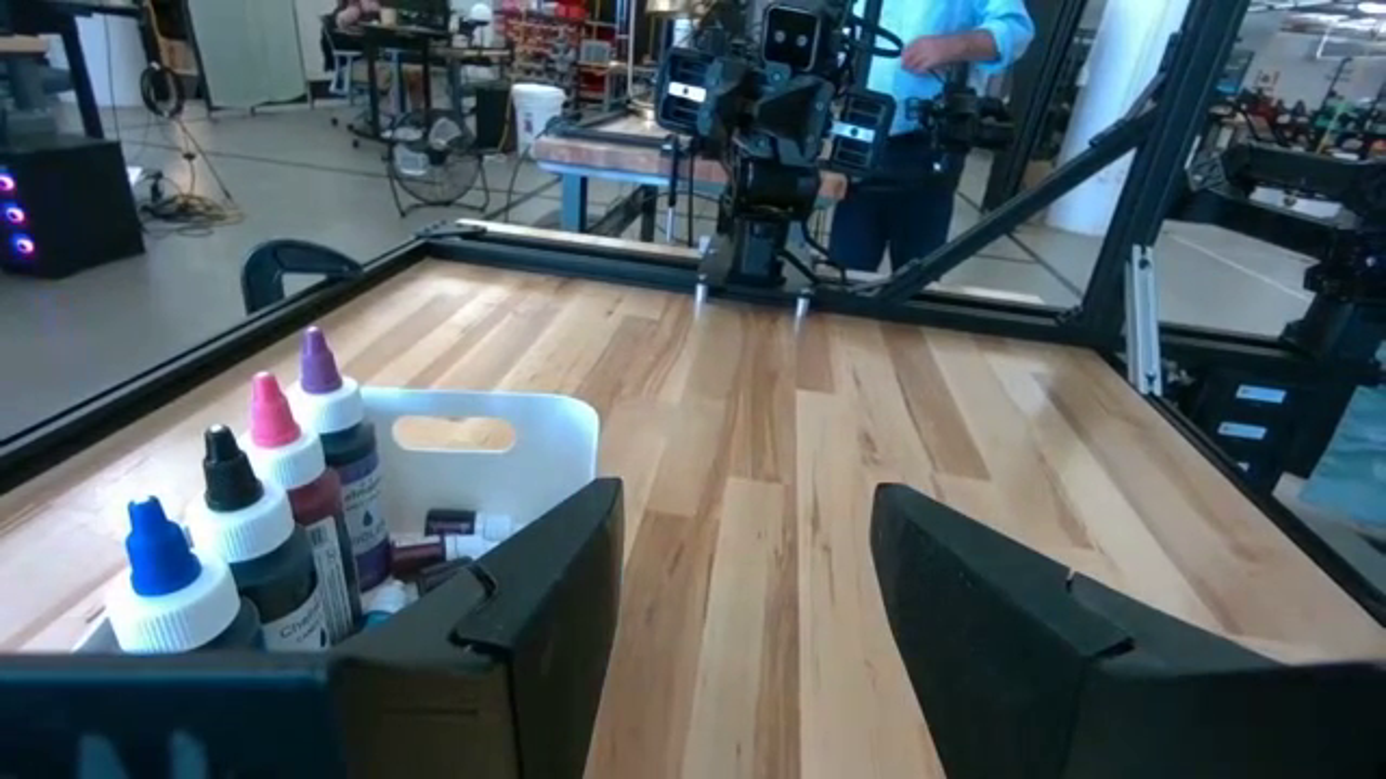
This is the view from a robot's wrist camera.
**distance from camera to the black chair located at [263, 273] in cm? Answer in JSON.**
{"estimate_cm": 62.1}

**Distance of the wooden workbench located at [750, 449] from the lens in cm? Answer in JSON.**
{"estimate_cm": 48.2}

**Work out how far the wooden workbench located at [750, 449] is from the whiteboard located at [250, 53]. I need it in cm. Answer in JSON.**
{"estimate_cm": 409.6}

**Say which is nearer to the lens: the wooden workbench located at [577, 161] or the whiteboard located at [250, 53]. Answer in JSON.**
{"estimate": "wooden workbench"}

